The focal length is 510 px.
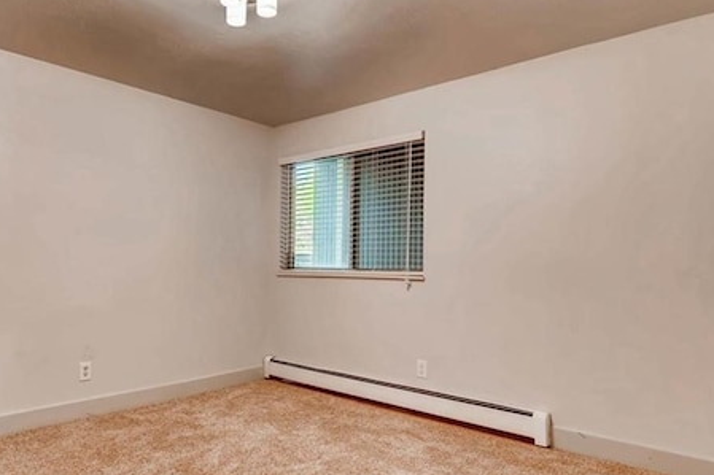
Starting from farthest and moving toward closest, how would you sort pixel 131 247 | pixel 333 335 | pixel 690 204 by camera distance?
pixel 333 335, pixel 131 247, pixel 690 204

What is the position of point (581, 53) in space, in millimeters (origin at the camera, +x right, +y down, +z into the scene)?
(1181, -981, 2895)

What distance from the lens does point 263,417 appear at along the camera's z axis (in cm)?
315

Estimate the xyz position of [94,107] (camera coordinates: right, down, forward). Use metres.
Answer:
(-1.69, -0.84, 3.11)

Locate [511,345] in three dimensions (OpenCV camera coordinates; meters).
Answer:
(0.89, 0.64, 3.08)

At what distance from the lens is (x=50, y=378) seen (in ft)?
9.31

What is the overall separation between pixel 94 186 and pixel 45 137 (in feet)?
1.32

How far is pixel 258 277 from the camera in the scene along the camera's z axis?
13.9 ft

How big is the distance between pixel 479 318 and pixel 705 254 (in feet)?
3.82

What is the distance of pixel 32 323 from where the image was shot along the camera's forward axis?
9.08ft

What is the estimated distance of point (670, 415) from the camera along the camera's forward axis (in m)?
2.58

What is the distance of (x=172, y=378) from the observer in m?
3.50

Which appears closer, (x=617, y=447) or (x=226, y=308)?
(x=617, y=447)

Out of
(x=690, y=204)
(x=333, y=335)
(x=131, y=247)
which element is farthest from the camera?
(x=333, y=335)

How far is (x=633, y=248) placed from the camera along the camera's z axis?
2705 millimetres

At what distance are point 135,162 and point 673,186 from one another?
3112 millimetres

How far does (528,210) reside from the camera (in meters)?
3.05

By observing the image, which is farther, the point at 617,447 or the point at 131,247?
the point at 131,247

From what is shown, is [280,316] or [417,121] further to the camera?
[280,316]

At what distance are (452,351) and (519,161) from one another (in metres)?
1.24

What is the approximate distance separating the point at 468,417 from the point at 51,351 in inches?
100

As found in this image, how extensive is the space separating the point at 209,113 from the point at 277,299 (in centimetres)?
162

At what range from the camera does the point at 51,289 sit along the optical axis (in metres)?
2.86
